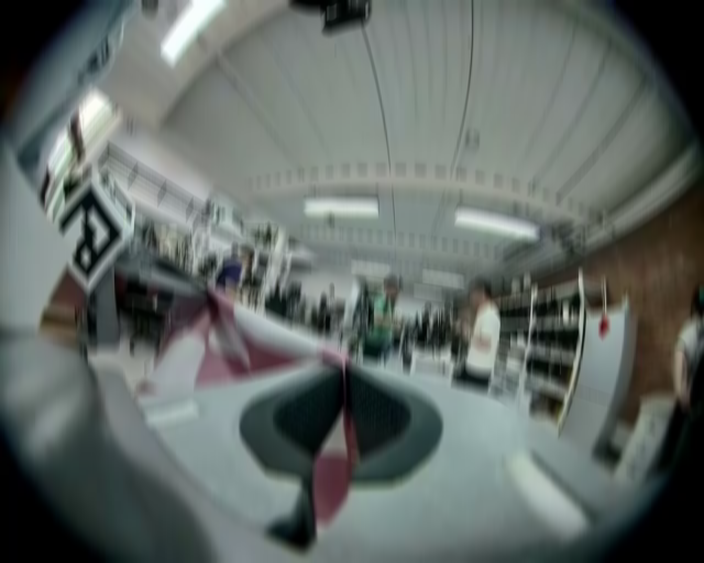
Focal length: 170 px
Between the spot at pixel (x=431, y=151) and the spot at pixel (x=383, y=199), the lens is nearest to the spot at pixel (x=431, y=151).
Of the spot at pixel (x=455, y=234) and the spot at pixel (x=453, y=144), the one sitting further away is the spot at pixel (x=455, y=234).
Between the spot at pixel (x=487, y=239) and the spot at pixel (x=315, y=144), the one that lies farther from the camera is the spot at pixel (x=487, y=239).
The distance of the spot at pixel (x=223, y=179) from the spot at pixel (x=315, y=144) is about 221 cm.
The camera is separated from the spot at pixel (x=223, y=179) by 245 cm.
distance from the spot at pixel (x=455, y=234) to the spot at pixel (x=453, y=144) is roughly 185 cm
